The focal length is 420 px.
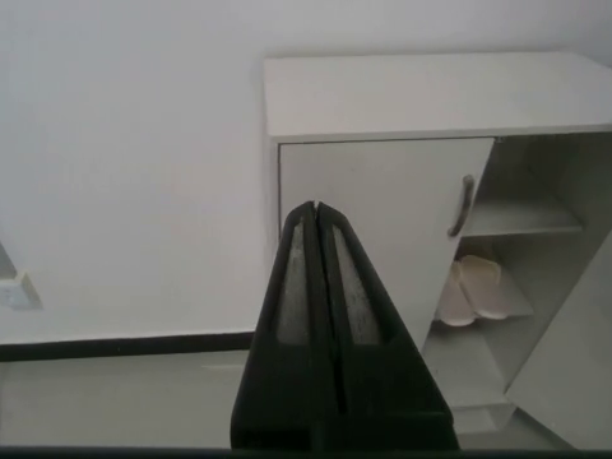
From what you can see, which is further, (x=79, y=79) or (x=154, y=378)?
(x=154, y=378)

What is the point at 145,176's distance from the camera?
28.53 inches

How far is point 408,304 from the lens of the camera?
61.4 cm

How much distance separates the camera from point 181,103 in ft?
2.141

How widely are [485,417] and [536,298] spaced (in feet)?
1.146

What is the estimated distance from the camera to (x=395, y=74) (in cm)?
56.1

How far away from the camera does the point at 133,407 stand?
0.936 m

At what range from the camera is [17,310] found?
0.892 meters

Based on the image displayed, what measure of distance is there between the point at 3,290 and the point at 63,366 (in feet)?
0.911

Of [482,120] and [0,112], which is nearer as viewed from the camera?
[482,120]

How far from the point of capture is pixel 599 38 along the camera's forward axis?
0.679 m

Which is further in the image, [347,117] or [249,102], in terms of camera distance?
[249,102]

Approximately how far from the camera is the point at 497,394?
2.848ft

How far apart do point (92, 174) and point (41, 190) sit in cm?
10.2

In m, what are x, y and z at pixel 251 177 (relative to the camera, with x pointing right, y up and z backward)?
(-0.098, 0.093, -0.749)

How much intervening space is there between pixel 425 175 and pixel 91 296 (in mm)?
766

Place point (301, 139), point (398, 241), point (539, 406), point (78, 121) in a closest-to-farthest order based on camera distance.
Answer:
point (301, 139) → point (398, 241) → point (78, 121) → point (539, 406)

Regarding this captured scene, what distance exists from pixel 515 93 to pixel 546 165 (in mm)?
275

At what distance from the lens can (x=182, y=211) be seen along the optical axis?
2.551ft

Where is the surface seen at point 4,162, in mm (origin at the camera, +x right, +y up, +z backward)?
(-510, 113, -676)

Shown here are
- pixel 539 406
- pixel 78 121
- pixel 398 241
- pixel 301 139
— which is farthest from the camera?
pixel 539 406

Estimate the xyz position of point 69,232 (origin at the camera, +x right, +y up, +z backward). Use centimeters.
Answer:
(-45.5, -0.6, -77.8)

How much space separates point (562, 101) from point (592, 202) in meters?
0.210
